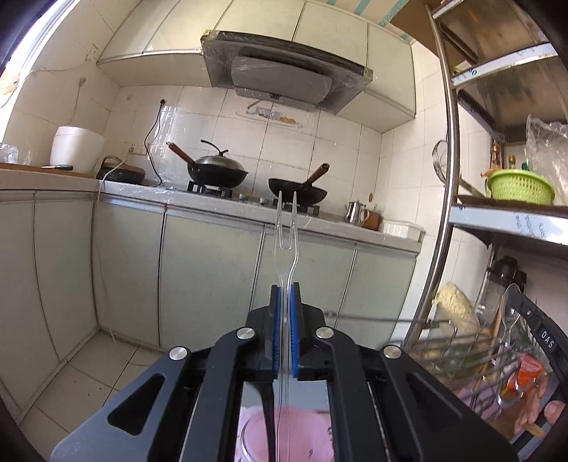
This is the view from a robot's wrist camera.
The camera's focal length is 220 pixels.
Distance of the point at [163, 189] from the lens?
The camera is 72.7 cm from the point at [163, 189].
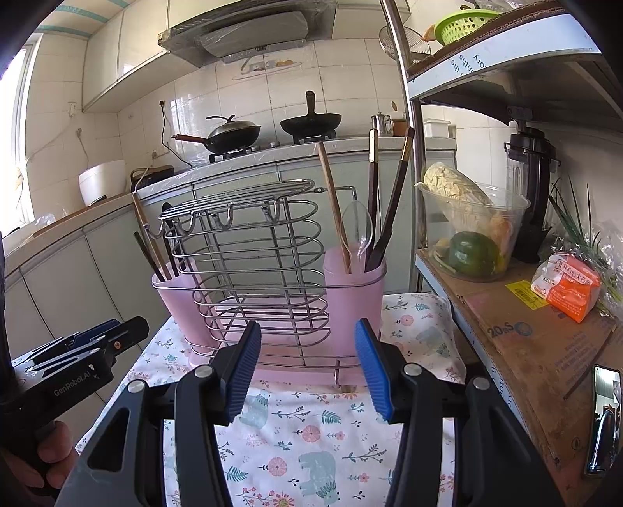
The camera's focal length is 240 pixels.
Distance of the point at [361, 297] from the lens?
The camera is 20.7 cm from the point at [361, 297].
